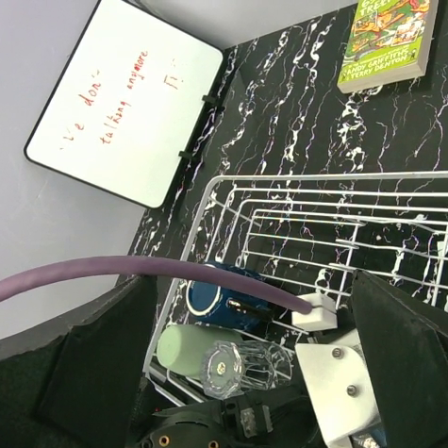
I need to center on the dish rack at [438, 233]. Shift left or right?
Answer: right
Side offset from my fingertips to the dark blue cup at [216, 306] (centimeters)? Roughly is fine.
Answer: left: 5 centimeters
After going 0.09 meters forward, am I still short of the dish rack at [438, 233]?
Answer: yep
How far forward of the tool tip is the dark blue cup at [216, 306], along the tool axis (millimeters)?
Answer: approx. 149 millimeters
